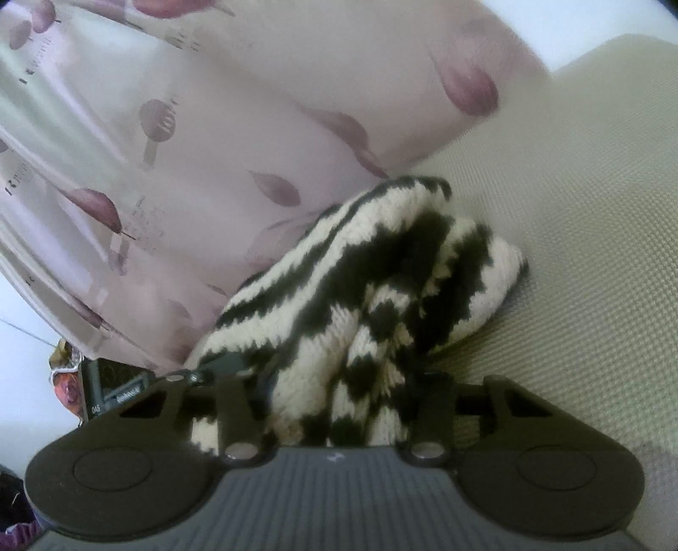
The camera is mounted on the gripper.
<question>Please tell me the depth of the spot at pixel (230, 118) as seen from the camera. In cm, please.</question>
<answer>37.8 centimeters</answer>
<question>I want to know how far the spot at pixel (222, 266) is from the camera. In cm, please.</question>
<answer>58.4 centimeters</answer>
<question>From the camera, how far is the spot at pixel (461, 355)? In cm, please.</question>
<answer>11.7 centimeters</answer>
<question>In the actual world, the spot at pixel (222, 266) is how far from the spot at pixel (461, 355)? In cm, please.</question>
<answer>54.6 centimeters</answer>
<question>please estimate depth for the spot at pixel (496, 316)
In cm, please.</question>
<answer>12.0 centimeters</answer>
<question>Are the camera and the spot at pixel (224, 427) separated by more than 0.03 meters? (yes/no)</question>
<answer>yes</answer>
